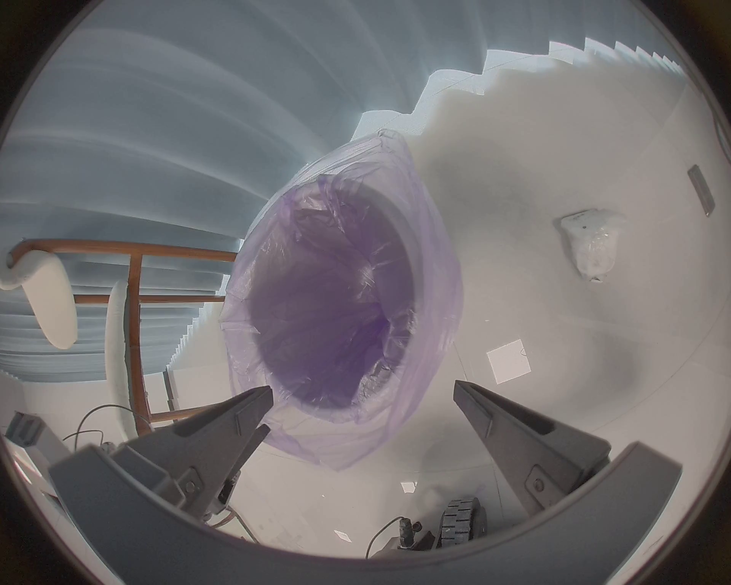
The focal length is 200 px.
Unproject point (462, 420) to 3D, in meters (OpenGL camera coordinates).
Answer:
(0.183, -0.237, -0.307)

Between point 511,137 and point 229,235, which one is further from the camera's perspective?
point 229,235

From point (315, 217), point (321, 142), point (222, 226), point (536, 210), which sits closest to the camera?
point (315, 217)

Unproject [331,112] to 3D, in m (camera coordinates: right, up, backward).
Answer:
(-0.072, 0.390, -0.329)

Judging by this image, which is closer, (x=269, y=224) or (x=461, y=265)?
(x=269, y=224)

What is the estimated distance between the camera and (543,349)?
0.249 m

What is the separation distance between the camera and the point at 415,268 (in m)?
0.126

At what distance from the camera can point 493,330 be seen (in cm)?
29.5

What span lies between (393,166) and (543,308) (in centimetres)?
31.5

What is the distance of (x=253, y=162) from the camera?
0.361m

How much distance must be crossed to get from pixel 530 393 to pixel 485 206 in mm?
337

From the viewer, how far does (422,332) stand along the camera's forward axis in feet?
0.396

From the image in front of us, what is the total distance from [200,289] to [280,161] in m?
0.627

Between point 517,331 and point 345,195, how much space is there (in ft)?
1.078

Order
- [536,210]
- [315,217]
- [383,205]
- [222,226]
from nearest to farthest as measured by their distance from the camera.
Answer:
[383,205] → [315,217] → [536,210] → [222,226]

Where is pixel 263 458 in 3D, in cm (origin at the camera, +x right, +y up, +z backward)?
(-43.7, -70.6, -62.9)

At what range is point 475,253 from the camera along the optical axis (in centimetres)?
31.4

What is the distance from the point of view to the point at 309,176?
0.178 meters

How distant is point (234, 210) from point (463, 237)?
1.972 feet

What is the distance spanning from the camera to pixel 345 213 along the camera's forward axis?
169 millimetres

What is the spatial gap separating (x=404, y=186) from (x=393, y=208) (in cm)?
2.4

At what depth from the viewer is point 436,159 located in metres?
0.345

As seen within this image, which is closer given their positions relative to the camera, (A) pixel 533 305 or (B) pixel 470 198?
(A) pixel 533 305
